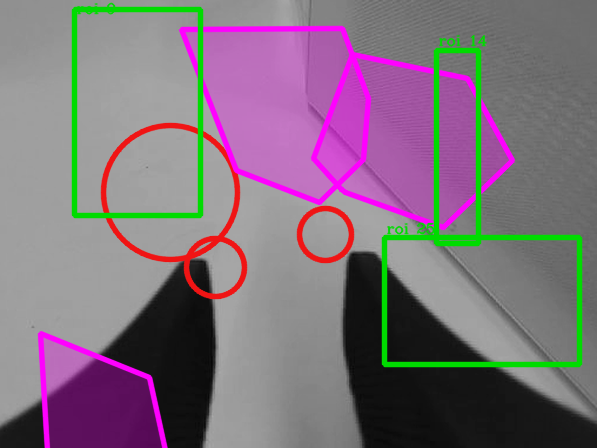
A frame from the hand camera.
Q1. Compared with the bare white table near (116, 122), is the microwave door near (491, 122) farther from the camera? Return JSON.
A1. {"value": false}

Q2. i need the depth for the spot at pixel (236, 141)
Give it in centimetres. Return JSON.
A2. {"value_cm": 50.6}

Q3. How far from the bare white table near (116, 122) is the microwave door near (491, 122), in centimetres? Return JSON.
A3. {"value_cm": 28.5}

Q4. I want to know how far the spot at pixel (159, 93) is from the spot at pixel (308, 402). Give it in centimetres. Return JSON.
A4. {"value_cm": 27.3}

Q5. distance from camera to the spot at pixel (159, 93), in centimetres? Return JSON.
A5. {"value_cm": 53.8}

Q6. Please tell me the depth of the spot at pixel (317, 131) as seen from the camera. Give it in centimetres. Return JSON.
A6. {"value_cm": 51.4}

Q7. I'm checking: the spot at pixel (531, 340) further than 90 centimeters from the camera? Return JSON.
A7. {"value": false}

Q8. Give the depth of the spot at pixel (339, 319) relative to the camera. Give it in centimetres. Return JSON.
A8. {"value_cm": 41.4}

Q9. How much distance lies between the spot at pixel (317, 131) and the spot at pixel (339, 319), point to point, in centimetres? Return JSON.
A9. {"value_cm": 15.9}

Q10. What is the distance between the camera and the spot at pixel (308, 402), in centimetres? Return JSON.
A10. {"value_cm": 37.9}

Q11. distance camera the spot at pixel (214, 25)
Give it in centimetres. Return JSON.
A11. {"value_cm": 59.1}

